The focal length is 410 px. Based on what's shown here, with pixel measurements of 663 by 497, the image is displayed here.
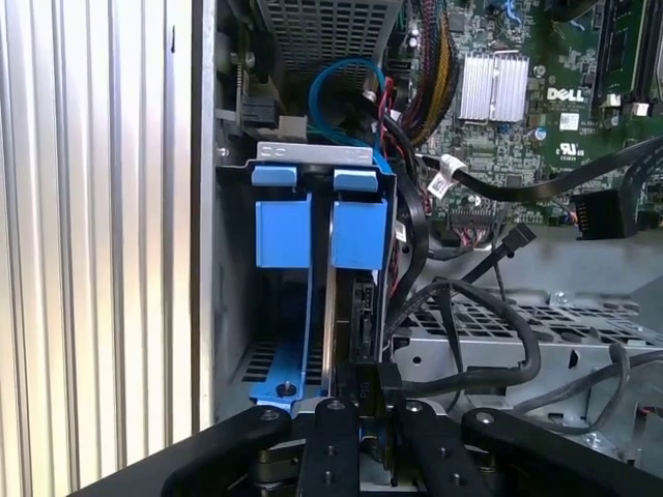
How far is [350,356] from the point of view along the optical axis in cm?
17.1

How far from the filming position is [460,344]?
0.23m

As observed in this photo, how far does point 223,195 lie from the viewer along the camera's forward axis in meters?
0.16

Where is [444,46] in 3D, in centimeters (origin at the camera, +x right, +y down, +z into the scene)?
(5.7, -10.5, 20.7)

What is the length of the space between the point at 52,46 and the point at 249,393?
0.29 m

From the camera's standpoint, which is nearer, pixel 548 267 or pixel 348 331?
pixel 348 331

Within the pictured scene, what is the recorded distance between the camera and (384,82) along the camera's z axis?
0.20 metres

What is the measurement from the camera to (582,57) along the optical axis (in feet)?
0.92

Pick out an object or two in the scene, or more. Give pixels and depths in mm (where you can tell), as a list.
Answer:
- blue-framed silver-grey disk (359, 236): 160 mm
- black wire plug (388, 376)

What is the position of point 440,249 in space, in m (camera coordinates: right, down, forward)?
(0.079, -0.003, 0.300)

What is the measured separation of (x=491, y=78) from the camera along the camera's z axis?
0.27 metres

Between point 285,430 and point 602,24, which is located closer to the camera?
point 285,430

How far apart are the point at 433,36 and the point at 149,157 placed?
219 millimetres

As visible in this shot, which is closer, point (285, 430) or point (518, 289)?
point (285, 430)

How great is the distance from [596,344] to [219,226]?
0.21 metres

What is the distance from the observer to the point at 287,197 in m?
0.16

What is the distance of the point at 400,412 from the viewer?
0.376 feet

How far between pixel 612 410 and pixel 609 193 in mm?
119
